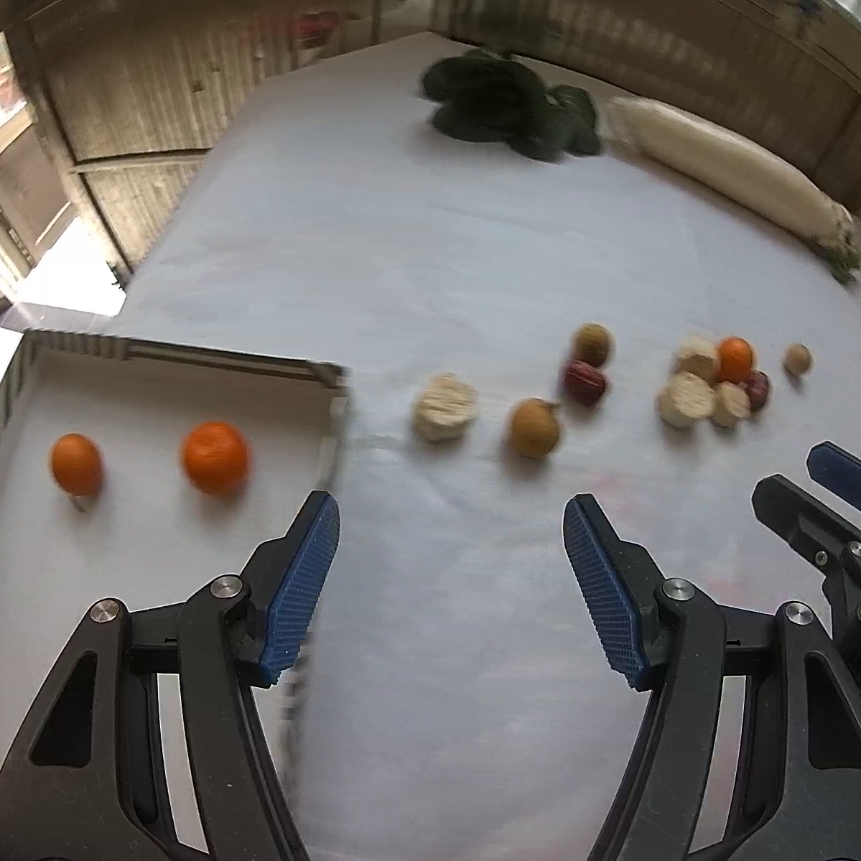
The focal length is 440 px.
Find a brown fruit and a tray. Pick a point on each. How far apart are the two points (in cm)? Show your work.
Brown fruit: pixel (534, 426), depth: about 19.8 cm
Tray: pixel (183, 357), depth: about 18.9 cm
Gap across the image: about 17.2 cm
Depth gap = 19.8 - 18.9 = 0.9 cm
Distance = sqrt(gap across the image^2 + depth gap^2) = sqrt(17.2^2 + 0.9^2) = 17.2 cm
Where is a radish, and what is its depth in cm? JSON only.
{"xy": [722, 157], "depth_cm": 32.1}
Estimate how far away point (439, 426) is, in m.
0.203
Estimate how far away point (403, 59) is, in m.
0.404
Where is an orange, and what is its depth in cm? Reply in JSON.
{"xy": [734, 357], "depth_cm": 23.3}
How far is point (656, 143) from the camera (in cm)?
34.2
